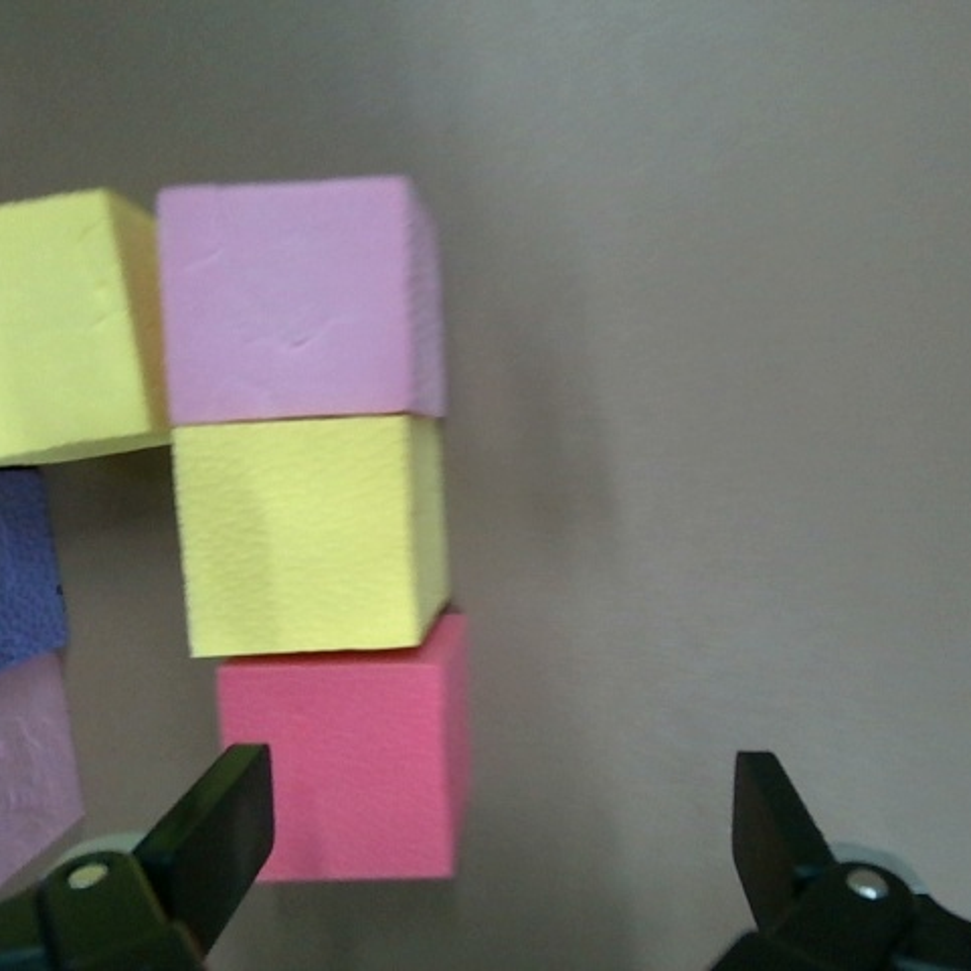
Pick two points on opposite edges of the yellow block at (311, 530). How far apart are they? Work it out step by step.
True size ≈ 5.9 cm
Opposite edges: (306, 420), (317, 652)
Apparent size = √((317 - 306)² + (652 - 420)²) = 232 px
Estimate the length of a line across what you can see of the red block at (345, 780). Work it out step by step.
True size ≈ 6.0 cm
Opposite edges: (341, 656), (350, 881)
Apparent size = √((350 - 341)² + (881 - 656)²) = 225 px
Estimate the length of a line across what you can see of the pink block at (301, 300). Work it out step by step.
True size ≈ 5.8 cm
Opposite edges: (295, 182), (307, 415)
Apparent size = √((307 - 295)² + (415 - 182)²) = 233 px
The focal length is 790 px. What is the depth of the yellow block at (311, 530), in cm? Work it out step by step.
Distance from the camera = focal length × true size / apparent size = 790 × 5.9 / 232 = 20.1 cm
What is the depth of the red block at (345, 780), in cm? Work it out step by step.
Distance from the camera = focal length × true size / apparent size = 790 × 6.0 / 225 = 21.1 cm
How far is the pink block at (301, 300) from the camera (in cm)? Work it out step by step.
Distance from the camera = focal length × true size / apparent size = 790 × 5.8 / 233 = 19.7 cm
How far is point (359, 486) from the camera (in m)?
0.198
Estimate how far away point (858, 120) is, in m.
0.257
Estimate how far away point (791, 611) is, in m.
0.265
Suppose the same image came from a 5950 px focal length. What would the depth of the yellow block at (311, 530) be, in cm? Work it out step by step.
Distance from the camera = focal length × true size / apparent size = 5950 × 5.9 / 232 = 151.3 cm
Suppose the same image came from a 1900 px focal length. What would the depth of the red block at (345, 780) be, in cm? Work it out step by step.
Distance from the camera = focal length × true size / apparent size = 1900 × 6.0 / 225 = 50.7 cm
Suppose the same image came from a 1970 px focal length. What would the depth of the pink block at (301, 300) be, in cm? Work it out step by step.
Distance from the camera = focal length × true size / apparent size = 1970 × 5.8 / 233 = 49.0 cm
